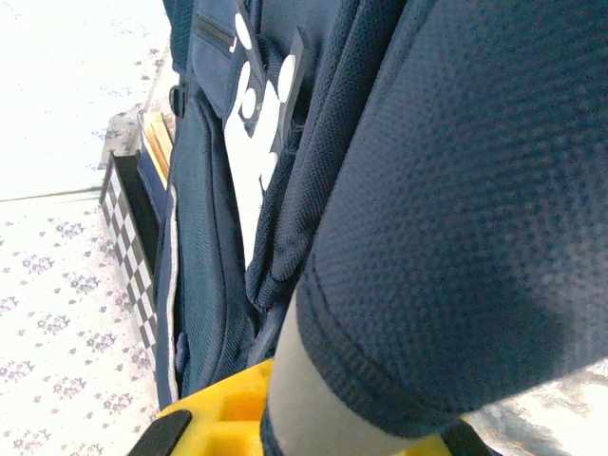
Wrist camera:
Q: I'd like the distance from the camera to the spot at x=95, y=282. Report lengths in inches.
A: The depth is 28.6 in.
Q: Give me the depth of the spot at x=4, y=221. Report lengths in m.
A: It's 0.677 m away.
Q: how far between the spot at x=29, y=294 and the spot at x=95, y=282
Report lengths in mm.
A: ~106 mm
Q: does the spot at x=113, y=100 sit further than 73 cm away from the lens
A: No
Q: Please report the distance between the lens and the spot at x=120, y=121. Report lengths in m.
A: That's 0.602 m.
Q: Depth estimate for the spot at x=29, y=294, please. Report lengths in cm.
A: Roughly 66.1 cm.
